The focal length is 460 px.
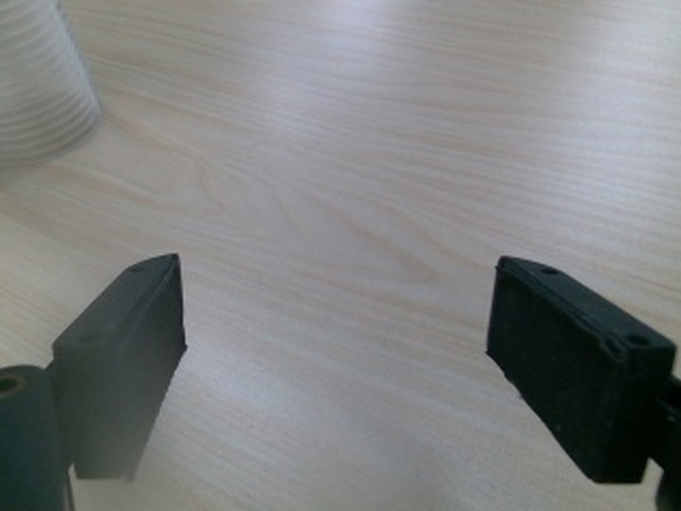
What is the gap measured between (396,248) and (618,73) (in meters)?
0.181

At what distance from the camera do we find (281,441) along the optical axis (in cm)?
14.0

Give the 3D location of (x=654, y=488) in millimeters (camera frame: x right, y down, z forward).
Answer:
(72, 54, 114)

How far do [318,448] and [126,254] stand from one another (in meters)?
0.111

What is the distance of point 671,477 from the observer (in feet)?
0.231

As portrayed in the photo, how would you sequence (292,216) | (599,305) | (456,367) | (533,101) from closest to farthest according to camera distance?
1. (599,305)
2. (456,367)
3. (292,216)
4. (533,101)

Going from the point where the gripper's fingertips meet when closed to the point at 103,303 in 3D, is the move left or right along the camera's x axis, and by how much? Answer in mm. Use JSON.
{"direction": "left", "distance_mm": 38}

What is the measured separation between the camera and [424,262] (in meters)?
0.185

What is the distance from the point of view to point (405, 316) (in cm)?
16.9

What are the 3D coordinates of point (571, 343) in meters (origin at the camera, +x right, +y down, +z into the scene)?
(0.037, 0.014, 0.079)

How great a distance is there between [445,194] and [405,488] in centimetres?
12.2

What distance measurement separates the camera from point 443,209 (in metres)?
0.202

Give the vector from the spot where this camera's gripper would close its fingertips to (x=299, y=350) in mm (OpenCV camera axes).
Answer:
(-12, 26, 47)

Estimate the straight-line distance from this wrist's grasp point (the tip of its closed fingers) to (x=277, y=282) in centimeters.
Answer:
6.9

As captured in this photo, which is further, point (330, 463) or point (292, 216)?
point (292, 216)

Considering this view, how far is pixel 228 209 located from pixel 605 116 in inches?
7.60

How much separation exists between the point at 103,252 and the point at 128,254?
0.45 inches

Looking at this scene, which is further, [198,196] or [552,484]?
[198,196]

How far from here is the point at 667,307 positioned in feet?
0.571

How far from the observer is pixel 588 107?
24.9 centimetres

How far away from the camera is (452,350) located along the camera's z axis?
6.36 inches

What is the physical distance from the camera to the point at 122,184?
0.692ft

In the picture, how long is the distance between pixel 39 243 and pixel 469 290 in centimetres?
17.8

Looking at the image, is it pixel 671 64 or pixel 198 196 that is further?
pixel 671 64

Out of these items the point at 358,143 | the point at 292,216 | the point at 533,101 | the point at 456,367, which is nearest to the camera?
the point at 456,367

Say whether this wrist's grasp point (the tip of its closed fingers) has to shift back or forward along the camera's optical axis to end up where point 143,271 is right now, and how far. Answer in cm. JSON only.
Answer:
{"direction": "back", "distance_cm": 2.3}

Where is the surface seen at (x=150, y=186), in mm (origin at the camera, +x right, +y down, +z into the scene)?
(-90, -33, 210)
